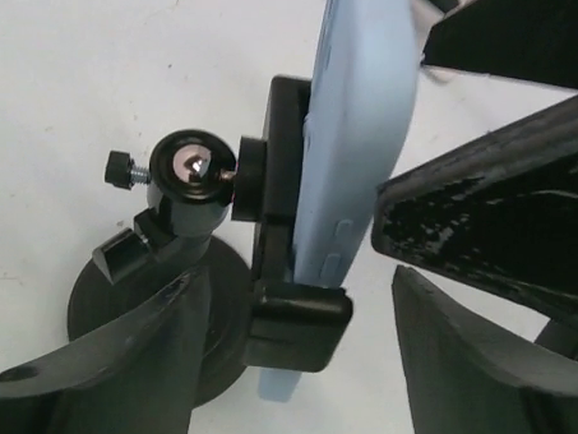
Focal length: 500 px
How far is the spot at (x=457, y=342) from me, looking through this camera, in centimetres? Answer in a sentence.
The spot at (x=457, y=342) sits about 8.6 cm away.
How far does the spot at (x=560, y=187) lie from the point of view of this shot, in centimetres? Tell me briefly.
About 6.9 cm from the camera.
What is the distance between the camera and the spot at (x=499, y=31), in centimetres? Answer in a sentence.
It's 14.9 cm away.
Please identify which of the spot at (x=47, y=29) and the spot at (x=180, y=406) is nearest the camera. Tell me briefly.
The spot at (x=180, y=406), I think.
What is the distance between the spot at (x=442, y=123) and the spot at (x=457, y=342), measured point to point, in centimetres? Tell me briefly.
Roughly 38.4 cm in a straight line.
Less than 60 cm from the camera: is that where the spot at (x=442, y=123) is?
Yes
